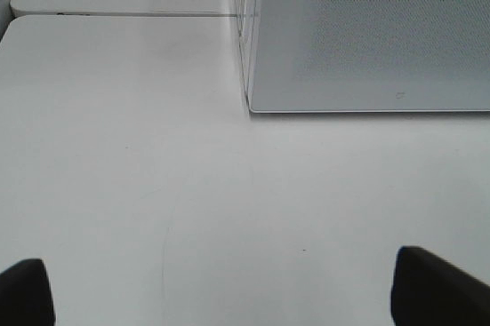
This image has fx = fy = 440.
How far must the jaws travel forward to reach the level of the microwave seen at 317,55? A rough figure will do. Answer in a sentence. The fingertips would draw even with the microwave seen at 317,55 after a forward move of 42 cm.
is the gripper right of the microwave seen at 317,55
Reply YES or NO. NO.
